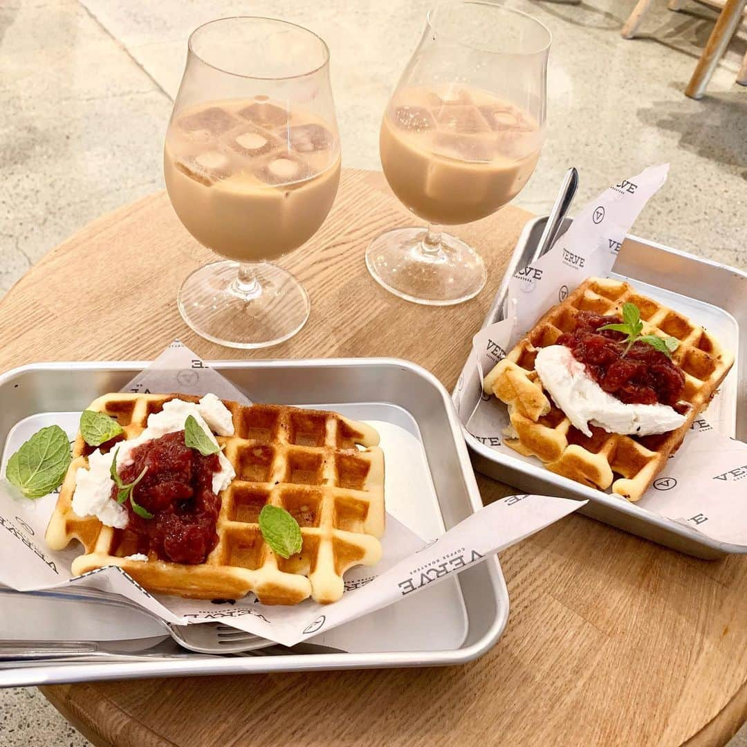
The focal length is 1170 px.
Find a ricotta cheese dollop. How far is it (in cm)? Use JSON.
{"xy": [156, 428], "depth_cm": 52.8}
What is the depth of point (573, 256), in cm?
68.0
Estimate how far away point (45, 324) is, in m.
0.623
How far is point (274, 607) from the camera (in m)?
0.508
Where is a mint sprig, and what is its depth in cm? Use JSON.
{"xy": [636, 329], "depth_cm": 61.7}
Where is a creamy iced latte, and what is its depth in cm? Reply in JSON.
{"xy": [250, 176], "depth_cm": 56.3}
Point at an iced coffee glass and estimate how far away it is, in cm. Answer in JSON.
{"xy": [251, 171], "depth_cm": 56.2}
